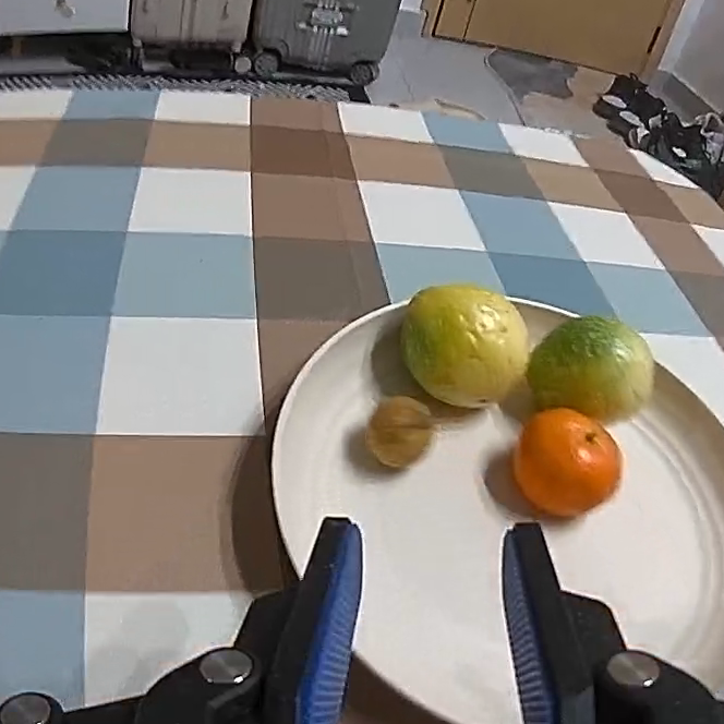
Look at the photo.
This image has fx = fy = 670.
Compute the norm of the vector from the checked tablecloth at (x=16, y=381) to the small brown fruit at (x=400, y=431).
a) 87 mm b) 284 mm c) 157 mm d) 48 mm
c
Compute the norm of the vector from the greener fruit at (x=592, y=369) to the cream plate at (x=684, y=588).
a) 47 mm b) 11 mm c) 96 mm d) 23 mm
c
I'm about to grab the small brown fruit at (x=400, y=431). How wide is it?
a) 11 mm b) 24 mm
b
I'd like to know the width of the yellow-green fruit at (x=462, y=346).
a) 52 mm b) 30 mm
a
